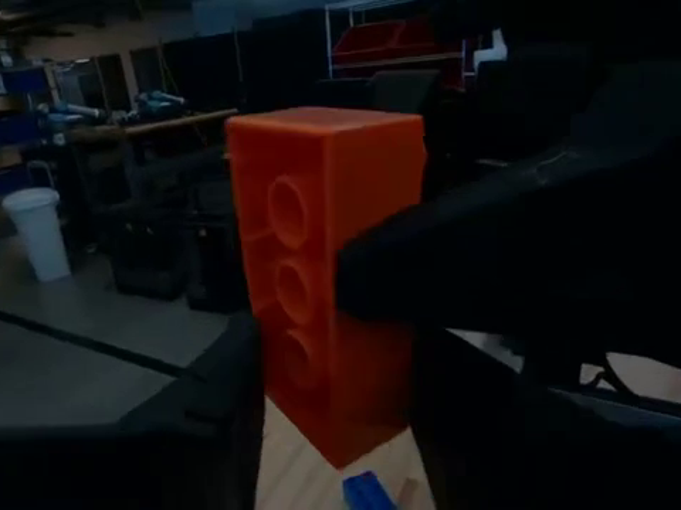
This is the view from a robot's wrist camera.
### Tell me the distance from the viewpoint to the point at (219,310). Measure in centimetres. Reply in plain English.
The estimated depth of the point at (219,310) from the camera is 262 centimeters.

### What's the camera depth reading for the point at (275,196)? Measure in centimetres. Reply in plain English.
Measured from the camera, the point at (275,196) is 8 centimeters away.

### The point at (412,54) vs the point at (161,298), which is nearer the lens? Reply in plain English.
Comparing the point at (412,54) with the point at (161,298), the nearer to the camera is the point at (161,298).

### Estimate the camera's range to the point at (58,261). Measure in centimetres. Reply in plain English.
The camera is separated from the point at (58,261) by 318 centimeters.

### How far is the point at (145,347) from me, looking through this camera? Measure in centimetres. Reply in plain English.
The depth of the point at (145,347) is 231 centimeters.

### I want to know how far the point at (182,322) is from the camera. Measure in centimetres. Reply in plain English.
The point at (182,322) appears at a camera distance of 256 centimeters.

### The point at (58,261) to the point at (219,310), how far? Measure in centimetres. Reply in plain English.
The distance of the point at (58,261) from the point at (219,310) is about 149 centimeters.

